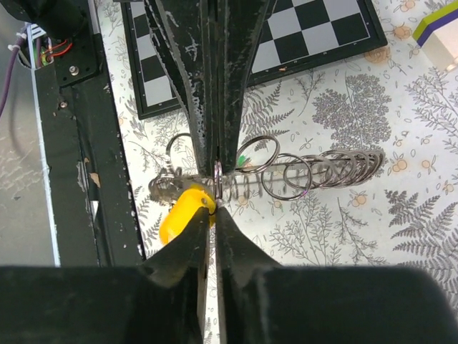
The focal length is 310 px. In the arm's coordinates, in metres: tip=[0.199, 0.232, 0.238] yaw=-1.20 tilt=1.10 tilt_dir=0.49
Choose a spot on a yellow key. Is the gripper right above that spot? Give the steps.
Yellow key: at (195, 198)
Where the gripper would land: (259, 231)
Offset right in the picture ≈ -0.007 m
Offset up in the picture ≈ 0.006 m
Picture right, in the arm's axes = (cos(yaw), sin(yaw)) = (cos(-1.20), sin(-1.20)) = (0.362, -0.932)
Picture up, in the arm's axes = (-sin(yaw), cos(yaw)) = (0.932, 0.362)
Move = offset right × picture right + offset up × picture up = -0.007 × (0.362, -0.932) + 0.006 × (0.932, 0.362) = (0.003, 0.009) m
Target = tip + move = (0.199, 0.232) + (0.003, 0.009) = (0.202, 0.241) m
Distance to move = √(0.003² + 0.009²) = 0.009 m
Lined up (within 0.02 m)? 0.009 < 0.02, so yes
